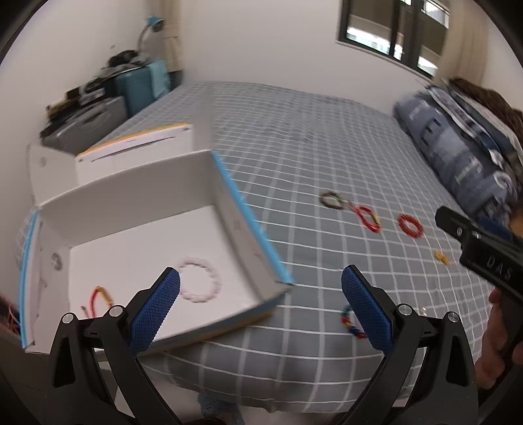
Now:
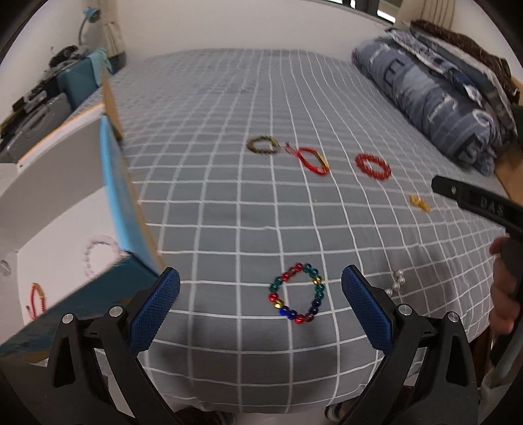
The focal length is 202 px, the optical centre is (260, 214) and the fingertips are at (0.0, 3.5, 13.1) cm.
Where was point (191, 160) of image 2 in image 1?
[275, 204]
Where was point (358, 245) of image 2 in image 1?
[397, 288]
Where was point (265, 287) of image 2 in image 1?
[339, 313]
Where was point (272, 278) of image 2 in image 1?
[343, 306]
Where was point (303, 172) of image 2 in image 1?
[362, 228]
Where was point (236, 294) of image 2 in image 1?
[319, 317]
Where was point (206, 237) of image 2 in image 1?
[296, 273]
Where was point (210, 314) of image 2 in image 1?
[301, 330]
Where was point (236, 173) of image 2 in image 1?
[314, 223]
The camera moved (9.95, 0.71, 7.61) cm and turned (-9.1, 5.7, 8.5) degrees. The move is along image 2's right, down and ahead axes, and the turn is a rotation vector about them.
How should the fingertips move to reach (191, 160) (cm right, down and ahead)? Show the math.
Same point in image 1: (275, 204)
Lens distortion: too large to triangulate
Depth: about 31.9 cm
Right of the camera: about -11.7 cm
Down from the camera: about -9.2 cm
Offset = (right, down, depth) - fingertips = (-11.7, -9.2, 31.9) - (0.0, 3.5, 13.1) = (-11.7, -12.7, 18.8) cm
If I closed now, would that point be between the fingertips? no
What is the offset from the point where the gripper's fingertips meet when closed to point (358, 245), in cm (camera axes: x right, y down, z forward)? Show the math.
Same point in image 1: (397, 288)
Lens distortion: too large to triangulate
Depth: about 24.0 cm
Right of the camera: about 12.9 cm
Down from the camera: about 4.0 cm
Offset = (right, down, depth) - fingertips = (12.9, 4.0, 24.0) - (0.0, 3.5, 13.1) = (12.9, 0.5, 10.9) cm
If I closed now, would that point be between the fingertips? no
